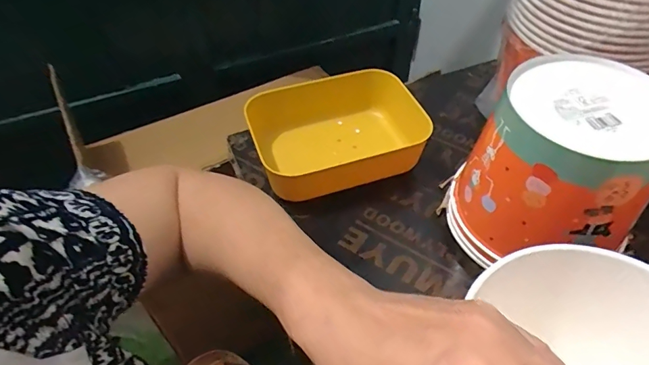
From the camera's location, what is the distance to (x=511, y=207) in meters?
0.364

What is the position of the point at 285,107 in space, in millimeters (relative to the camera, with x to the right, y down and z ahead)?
(-49, -94, 540)

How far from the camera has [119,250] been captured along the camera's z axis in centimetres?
27.2

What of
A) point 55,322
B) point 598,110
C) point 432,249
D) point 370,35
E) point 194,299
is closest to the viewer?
point 55,322

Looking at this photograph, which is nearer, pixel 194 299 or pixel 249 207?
pixel 249 207

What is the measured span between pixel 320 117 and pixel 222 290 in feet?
1.306

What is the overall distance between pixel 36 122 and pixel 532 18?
1283 mm

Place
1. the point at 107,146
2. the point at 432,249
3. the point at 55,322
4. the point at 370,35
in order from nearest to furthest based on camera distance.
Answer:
the point at 55,322 → the point at 432,249 → the point at 107,146 → the point at 370,35

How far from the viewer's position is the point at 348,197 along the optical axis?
0.479m

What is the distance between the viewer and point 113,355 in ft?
0.858

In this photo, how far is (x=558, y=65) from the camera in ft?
1.246

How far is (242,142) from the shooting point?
1.782ft

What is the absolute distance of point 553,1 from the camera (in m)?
0.402

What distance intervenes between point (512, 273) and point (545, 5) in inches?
11.14

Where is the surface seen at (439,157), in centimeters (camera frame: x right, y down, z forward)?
(14.4, -3.1, 53.9)

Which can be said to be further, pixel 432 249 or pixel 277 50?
pixel 277 50

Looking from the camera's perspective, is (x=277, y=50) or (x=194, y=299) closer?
(x=194, y=299)

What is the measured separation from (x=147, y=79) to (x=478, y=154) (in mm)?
1170

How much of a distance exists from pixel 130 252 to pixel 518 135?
29.5 centimetres

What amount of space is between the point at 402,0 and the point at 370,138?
41.89 inches

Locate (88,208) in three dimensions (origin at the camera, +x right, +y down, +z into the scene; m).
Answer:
(-0.150, 0.017, 0.274)

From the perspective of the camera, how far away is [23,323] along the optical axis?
221 mm

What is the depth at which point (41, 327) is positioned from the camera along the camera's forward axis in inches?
8.88
